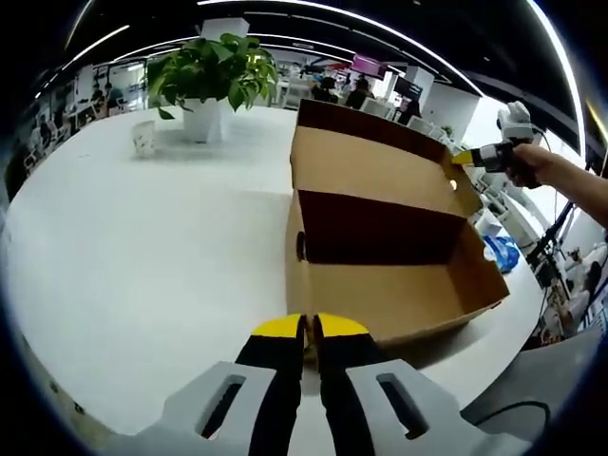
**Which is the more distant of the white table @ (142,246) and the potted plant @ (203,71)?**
The potted plant

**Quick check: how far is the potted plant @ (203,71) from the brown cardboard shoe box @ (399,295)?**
52.7 cm

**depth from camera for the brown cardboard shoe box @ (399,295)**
21.7 cm

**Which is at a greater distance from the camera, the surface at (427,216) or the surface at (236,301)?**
The surface at (427,216)

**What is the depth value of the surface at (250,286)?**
21.2 cm

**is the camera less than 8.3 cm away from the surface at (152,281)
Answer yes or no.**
No

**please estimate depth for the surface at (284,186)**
37.1 cm

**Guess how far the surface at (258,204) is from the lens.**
31.7 cm

